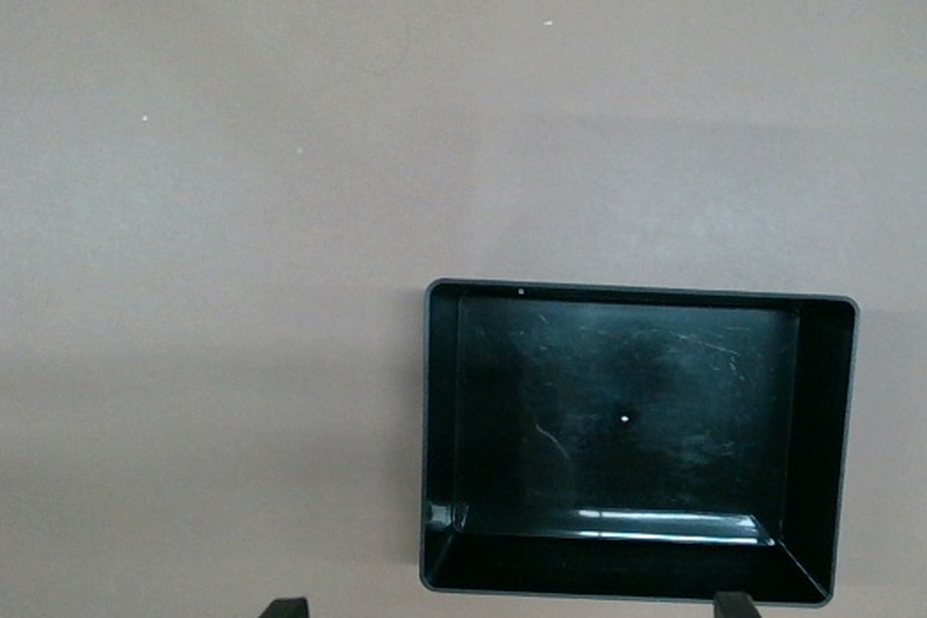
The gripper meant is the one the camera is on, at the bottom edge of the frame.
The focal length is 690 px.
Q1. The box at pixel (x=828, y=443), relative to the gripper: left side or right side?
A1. To center on the box at pixel (x=828, y=443), the arm must translate right.

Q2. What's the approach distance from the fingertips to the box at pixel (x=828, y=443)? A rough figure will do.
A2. The box at pixel (x=828, y=443) lies ahead of the gripper tips, along the gripper axis, by 0.38 metres.

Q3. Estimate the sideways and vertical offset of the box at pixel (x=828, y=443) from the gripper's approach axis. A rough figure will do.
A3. In the tool frame, pointing the fingers straight at the box at pixel (x=828, y=443) calls for a shift of 0.23 metres right and 0.05 metres down.

